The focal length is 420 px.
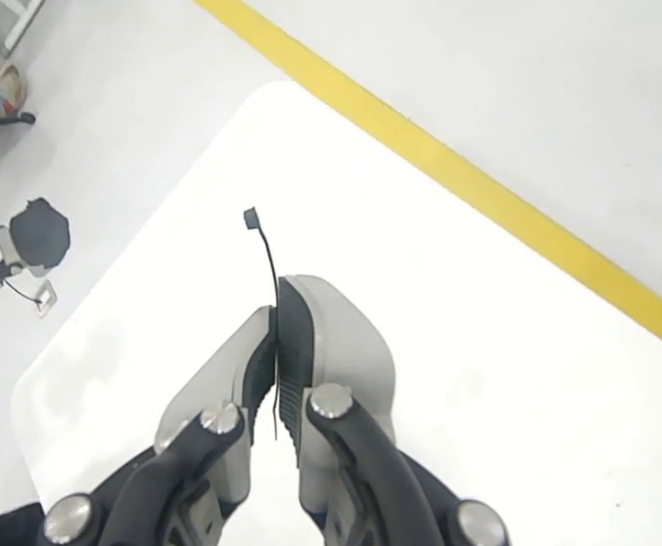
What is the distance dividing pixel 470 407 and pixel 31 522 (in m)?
1.405

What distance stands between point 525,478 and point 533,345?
9.8 centimetres

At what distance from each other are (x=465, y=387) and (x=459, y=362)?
0.020m

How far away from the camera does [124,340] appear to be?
0.473m

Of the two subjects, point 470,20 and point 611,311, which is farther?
point 470,20

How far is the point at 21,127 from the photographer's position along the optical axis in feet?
5.929

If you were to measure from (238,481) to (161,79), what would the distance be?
1.783 metres

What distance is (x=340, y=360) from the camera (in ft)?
0.328

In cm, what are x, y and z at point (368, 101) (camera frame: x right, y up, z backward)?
(9.5, 48.3, -123.7)

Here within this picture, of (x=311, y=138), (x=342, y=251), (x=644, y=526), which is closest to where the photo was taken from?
(x=644, y=526)

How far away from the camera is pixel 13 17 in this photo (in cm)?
204.5

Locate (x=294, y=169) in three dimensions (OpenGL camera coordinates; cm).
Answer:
(-4.4, 10.9, -45.2)

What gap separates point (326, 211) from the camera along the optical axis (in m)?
0.427

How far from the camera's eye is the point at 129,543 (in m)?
0.055

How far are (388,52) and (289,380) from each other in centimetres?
132.9

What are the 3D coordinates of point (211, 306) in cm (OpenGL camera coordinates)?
(-13.6, -3.9, -44.3)

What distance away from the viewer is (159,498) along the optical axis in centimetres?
6.3

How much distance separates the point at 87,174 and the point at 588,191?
1667mm

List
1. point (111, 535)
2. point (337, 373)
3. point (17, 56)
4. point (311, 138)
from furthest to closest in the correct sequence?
point (17, 56) → point (311, 138) → point (337, 373) → point (111, 535)

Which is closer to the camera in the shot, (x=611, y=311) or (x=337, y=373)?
(x=337, y=373)

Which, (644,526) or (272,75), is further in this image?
(272,75)

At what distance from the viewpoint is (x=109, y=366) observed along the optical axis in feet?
1.543

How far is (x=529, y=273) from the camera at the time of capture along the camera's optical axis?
0.352 m
